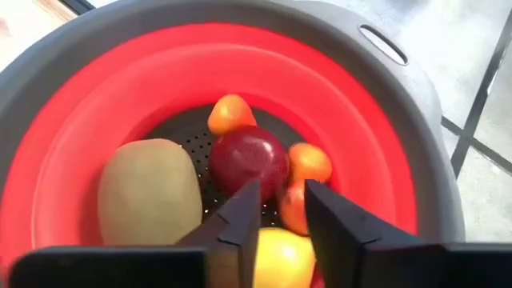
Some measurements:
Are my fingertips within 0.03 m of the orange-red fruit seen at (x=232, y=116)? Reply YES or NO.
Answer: NO.
